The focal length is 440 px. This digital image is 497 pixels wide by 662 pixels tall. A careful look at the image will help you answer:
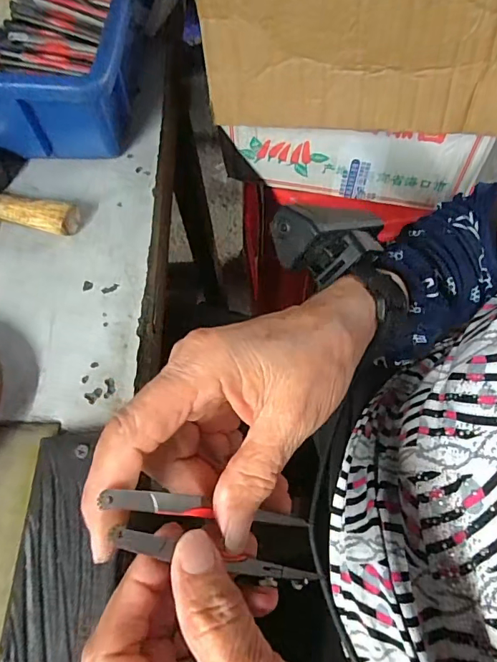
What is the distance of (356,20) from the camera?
33.8 cm

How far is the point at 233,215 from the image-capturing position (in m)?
1.256

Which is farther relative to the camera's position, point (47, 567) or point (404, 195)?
point (404, 195)

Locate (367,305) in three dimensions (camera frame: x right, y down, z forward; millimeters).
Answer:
(61, -13, 219)

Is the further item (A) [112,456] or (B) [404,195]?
(B) [404,195]

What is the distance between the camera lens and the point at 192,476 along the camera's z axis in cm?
18.4

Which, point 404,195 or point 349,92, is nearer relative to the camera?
point 349,92

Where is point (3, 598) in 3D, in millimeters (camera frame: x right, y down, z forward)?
(-118, 131, 229)

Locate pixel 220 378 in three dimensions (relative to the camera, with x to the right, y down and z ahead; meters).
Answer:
(-0.009, 0.018, 0.168)

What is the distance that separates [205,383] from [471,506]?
5.86 inches

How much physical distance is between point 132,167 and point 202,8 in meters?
0.137

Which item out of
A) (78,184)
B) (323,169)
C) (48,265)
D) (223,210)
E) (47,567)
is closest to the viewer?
(47,567)

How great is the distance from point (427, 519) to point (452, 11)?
1.161 ft

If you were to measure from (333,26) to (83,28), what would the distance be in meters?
0.231

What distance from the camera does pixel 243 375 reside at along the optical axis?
17.2 centimetres

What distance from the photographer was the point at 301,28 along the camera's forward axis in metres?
0.354

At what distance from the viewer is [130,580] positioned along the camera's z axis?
0.154 m

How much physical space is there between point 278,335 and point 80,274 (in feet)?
0.642

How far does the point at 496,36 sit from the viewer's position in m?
0.319

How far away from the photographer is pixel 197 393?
0.539 feet

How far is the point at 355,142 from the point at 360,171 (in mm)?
41

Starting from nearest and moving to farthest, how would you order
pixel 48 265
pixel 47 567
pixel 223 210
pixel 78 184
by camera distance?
1. pixel 47 567
2. pixel 48 265
3. pixel 78 184
4. pixel 223 210

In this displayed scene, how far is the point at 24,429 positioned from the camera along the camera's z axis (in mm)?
270
